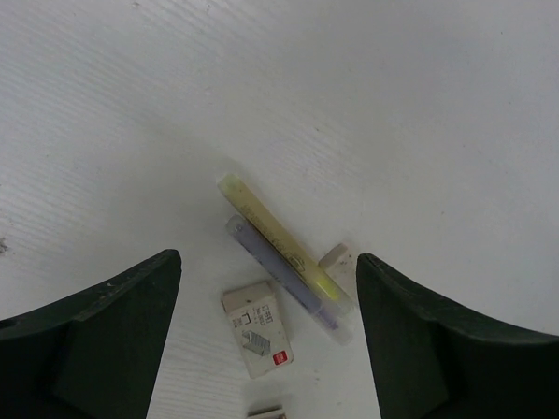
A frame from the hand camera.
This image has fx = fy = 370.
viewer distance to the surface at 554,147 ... 253 mm.
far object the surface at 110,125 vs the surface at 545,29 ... The surface at 545,29.
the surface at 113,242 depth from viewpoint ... 186 mm.
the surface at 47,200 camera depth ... 171 mm.
